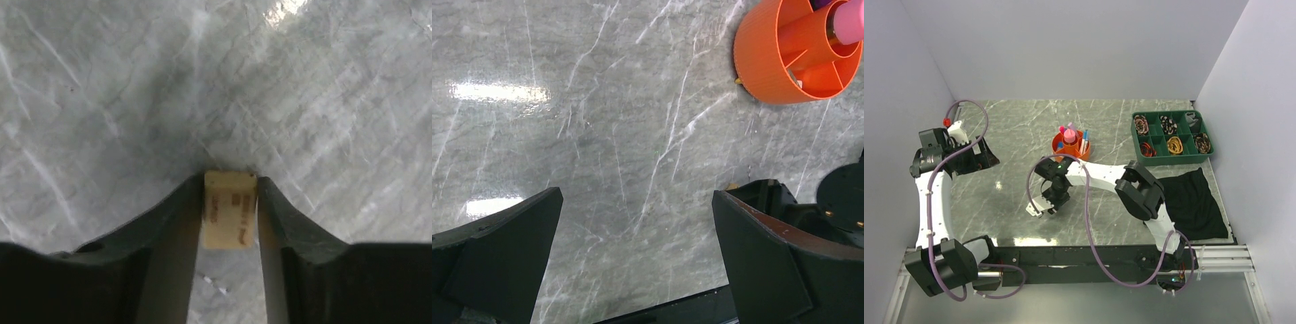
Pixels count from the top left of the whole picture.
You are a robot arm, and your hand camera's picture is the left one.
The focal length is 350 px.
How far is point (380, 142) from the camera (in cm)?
15.2
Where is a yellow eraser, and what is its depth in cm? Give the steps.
Location: (229, 211)
Edge pixels: (227, 249), (231, 171)
Size in pixels = √((231 - 227)² + (249 - 171)²) = 78 px
Physical size ≈ 3.4 cm
Depth = focal length · physical size / size in pixels = 350 · 3.4 / 78 = 15.3 cm
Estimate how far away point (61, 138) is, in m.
0.138
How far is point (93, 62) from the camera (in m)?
0.127
